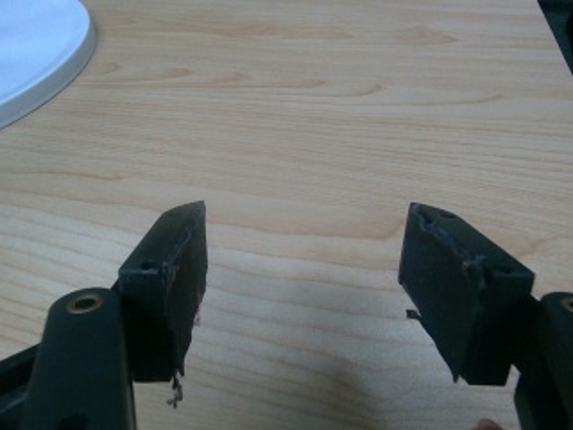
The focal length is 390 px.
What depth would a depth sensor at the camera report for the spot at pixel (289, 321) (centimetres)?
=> 13.7 cm.
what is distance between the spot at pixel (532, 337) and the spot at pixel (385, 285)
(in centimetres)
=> 7.5 cm.
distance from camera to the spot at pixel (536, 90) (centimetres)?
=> 22.1 cm.
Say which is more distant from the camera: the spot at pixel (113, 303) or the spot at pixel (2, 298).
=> The spot at pixel (2, 298).
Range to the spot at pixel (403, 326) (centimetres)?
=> 13.6 cm.
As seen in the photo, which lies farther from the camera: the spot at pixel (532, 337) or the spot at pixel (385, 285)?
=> The spot at pixel (385, 285).
